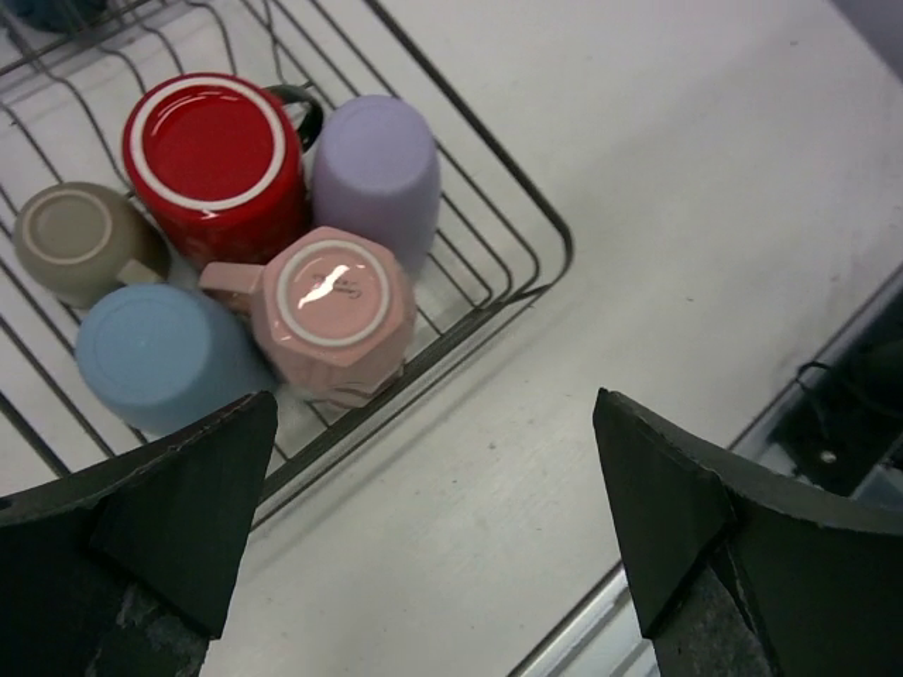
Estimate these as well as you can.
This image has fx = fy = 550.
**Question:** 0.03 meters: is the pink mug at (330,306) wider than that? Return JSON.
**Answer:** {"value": true}

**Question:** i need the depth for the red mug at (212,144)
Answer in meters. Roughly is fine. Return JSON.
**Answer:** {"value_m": 0.26}

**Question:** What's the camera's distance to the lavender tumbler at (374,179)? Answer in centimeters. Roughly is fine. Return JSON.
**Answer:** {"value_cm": 25}

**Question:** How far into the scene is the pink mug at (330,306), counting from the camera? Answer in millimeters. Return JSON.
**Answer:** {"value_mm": 233}

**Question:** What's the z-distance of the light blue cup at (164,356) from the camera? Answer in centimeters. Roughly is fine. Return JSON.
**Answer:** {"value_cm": 22}

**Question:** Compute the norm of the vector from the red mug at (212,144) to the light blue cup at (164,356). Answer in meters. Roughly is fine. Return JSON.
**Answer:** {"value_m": 0.11}

